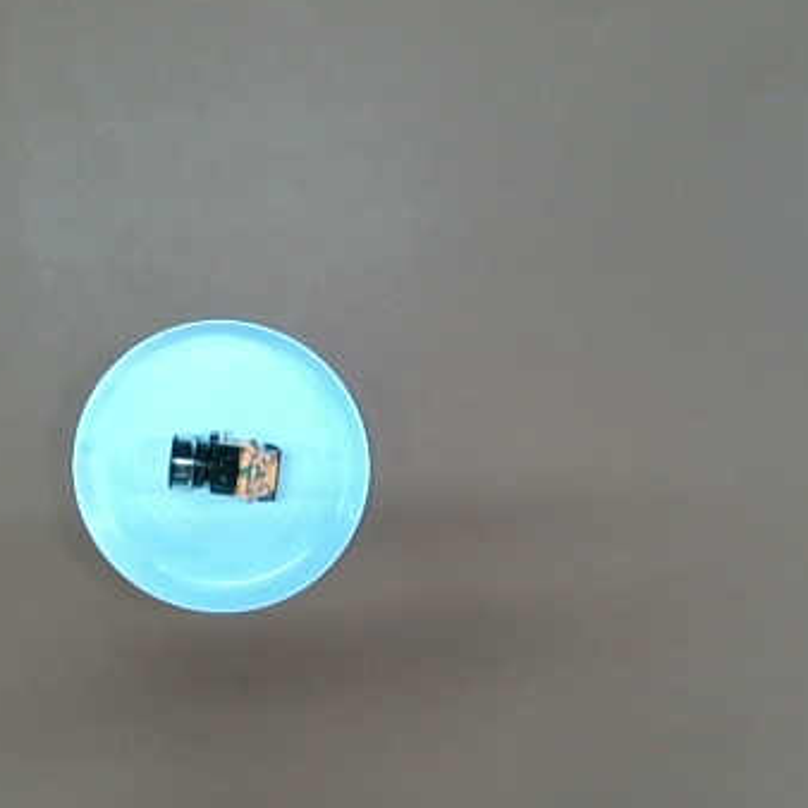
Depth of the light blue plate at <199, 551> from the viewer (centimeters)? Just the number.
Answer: 60.1
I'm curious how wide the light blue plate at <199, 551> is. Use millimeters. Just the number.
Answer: 186
